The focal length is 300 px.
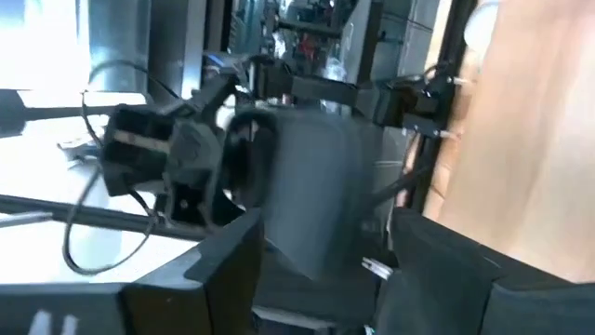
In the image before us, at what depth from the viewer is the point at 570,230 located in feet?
0.564

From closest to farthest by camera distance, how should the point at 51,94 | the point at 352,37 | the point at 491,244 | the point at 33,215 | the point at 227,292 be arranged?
the point at 227,292
the point at 491,244
the point at 33,215
the point at 352,37
the point at 51,94

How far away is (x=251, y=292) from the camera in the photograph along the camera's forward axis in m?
0.089

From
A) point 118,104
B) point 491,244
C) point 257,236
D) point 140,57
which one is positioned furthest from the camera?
point 140,57

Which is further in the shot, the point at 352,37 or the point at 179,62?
the point at 179,62

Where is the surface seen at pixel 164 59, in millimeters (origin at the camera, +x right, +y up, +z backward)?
(-1561, 1207, -3350)

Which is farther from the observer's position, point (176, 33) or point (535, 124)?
point (176, 33)

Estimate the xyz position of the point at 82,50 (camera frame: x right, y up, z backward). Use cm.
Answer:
(-174.0, 91.3, -234.1)

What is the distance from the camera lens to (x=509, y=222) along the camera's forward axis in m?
0.218

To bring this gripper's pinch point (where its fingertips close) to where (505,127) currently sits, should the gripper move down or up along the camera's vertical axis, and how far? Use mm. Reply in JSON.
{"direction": "up", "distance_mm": 50}

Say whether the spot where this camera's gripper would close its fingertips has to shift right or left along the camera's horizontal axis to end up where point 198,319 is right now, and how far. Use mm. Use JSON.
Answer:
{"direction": "left", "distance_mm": 30}

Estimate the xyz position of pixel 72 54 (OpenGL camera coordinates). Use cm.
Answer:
(-176.1, 85.8, -227.3)

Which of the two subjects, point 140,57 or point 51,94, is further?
point 140,57

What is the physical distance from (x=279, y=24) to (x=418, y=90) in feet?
3.364

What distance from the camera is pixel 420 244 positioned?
0.085m

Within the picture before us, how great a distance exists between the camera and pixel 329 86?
2.047 feet

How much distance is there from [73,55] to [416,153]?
106.25 inches

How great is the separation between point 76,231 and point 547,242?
79.0 centimetres

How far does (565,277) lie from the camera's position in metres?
0.171

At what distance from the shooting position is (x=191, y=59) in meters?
3.394

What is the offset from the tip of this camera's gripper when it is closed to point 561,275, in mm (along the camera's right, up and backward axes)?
(139, -45, -64)

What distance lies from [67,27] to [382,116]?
8.669 feet

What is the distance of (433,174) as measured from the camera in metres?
0.653

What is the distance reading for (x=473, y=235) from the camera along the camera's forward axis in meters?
0.256

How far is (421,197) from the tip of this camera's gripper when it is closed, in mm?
628

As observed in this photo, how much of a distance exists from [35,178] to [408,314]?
132.84 inches

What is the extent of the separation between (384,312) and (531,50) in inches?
9.87
